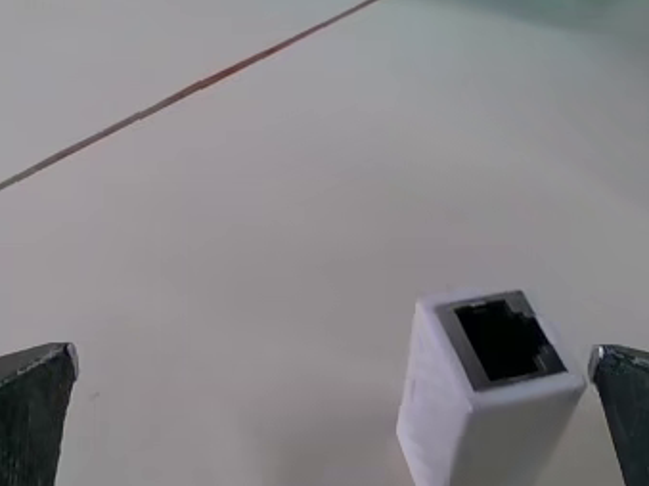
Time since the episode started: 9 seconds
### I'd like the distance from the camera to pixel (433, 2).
25.5 cm

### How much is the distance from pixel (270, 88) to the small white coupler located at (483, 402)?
14.2 cm

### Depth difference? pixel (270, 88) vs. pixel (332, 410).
8.2 cm

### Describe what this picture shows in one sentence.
A white block-shaped connector with a dark socket on top stands on a pale surface between two dark gripper fingers, with a thin reddish-brown line crossing the upper left.

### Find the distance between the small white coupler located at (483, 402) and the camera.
10.1 cm

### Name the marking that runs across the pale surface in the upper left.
A thin reddish-brown diagonal line

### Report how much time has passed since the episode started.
9 seconds

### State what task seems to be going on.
Grasping a white connector

